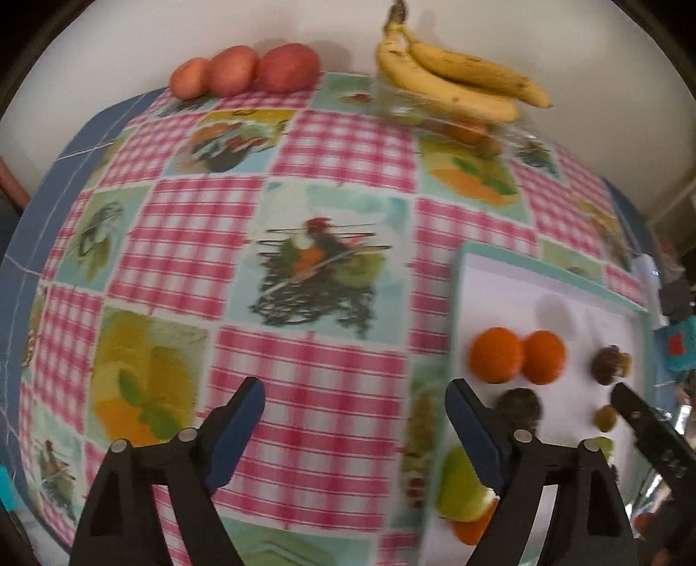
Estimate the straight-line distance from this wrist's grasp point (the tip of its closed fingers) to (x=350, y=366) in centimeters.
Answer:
2.9

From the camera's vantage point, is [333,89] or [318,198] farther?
[333,89]

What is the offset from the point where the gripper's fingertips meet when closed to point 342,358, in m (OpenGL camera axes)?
(-0.005, 0.003, -0.030)

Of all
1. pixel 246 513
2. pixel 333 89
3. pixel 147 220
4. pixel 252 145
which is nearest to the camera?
pixel 246 513

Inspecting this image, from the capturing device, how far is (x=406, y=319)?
17.2 cm

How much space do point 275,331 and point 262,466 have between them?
0.086 metres

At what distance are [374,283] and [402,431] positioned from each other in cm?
9.7

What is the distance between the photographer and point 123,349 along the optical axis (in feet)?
0.472

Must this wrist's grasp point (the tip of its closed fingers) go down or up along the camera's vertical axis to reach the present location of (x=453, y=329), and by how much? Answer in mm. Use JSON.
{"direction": "up", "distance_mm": 21}

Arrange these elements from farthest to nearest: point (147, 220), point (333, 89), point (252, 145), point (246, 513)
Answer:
point (333, 89) > point (252, 145) > point (147, 220) > point (246, 513)

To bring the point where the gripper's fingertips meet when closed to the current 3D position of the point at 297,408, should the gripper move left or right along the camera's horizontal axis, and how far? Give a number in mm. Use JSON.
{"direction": "left", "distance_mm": 32}

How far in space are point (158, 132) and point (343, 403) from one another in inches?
14.39

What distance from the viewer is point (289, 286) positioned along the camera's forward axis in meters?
0.171

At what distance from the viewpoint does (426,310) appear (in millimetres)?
175

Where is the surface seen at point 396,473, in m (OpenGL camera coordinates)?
(0.027, -0.103, -0.140)

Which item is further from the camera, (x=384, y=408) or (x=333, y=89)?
(x=333, y=89)

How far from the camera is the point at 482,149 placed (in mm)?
232

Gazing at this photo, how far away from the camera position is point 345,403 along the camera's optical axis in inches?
5.99

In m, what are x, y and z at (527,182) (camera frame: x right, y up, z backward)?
(0.197, 0.139, -0.230)

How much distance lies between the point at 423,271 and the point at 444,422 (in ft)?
0.337

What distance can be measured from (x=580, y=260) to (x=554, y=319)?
9.1cm

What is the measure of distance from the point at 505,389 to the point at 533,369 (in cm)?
2.5

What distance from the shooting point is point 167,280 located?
0.538 ft

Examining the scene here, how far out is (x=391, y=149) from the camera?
215 mm

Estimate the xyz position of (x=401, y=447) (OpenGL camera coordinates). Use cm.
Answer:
(3.0, -8.7, -14.6)

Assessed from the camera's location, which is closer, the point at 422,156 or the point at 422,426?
the point at 422,426

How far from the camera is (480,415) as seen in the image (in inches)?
3.13
